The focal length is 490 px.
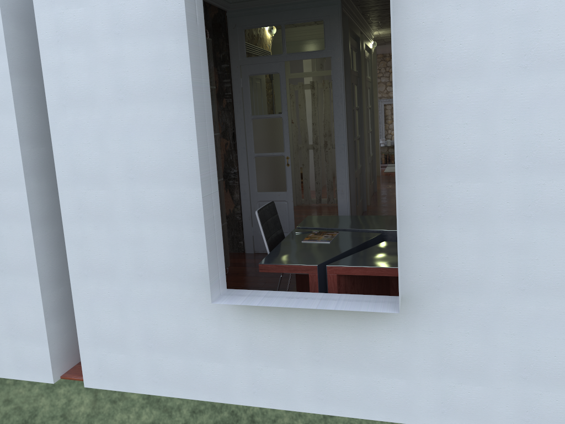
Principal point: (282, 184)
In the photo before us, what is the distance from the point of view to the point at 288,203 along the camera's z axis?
220 inches

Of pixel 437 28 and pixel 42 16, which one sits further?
pixel 42 16

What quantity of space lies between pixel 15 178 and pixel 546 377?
3129 mm

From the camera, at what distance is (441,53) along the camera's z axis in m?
2.22

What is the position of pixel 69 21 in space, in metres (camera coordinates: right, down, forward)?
(-1.19, -0.91, 2.73)

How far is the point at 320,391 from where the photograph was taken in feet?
8.74

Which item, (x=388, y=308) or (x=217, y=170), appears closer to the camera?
(x=388, y=308)

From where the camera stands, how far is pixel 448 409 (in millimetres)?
2481

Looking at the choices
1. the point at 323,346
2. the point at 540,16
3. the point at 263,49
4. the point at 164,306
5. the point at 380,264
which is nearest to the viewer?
the point at 540,16

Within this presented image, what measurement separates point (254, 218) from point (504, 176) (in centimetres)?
377

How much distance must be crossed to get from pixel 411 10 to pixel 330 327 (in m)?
1.62

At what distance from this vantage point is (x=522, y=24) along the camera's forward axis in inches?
83.3

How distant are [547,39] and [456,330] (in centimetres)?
140

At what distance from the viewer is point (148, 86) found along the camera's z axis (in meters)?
2.66

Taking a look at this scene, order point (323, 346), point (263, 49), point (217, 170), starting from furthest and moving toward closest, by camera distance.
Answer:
point (263, 49), point (217, 170), point (323, 346)

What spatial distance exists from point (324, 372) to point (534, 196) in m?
1.39

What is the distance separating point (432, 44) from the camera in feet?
7.31

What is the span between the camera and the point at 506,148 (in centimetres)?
221

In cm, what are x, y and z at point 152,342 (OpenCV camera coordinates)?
(-78, 94, 292)

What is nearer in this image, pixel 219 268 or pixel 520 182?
pixel 520 182

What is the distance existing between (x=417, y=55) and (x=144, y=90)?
144 cm

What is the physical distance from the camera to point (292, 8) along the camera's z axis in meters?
5.23

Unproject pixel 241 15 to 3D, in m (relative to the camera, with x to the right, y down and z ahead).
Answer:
(-0.45, -1.86, 5.39)
